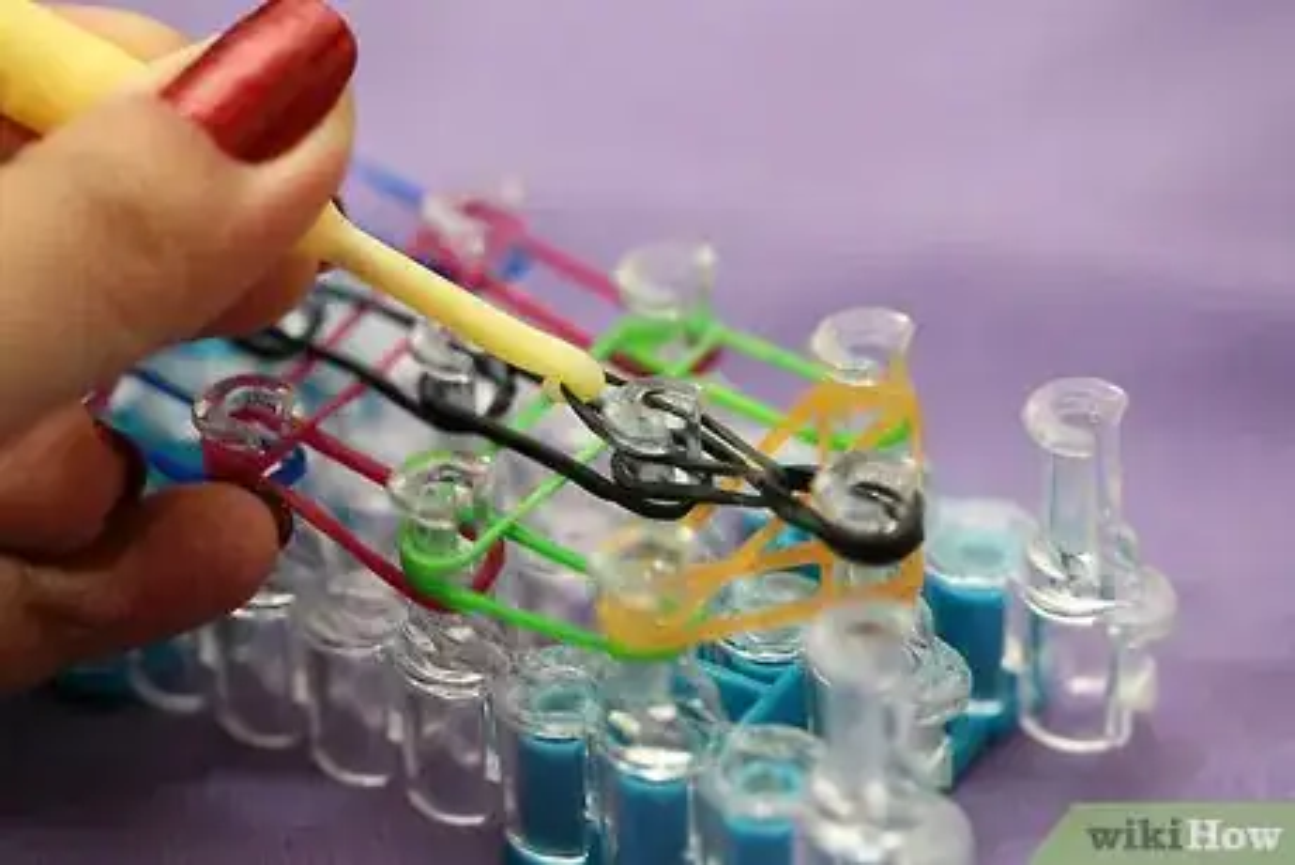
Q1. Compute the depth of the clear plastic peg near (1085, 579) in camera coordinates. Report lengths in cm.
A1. 26.3 cm

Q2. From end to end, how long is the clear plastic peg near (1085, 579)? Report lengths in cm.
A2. 2.6 cm

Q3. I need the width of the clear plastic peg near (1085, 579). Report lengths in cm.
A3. 1.0 cm

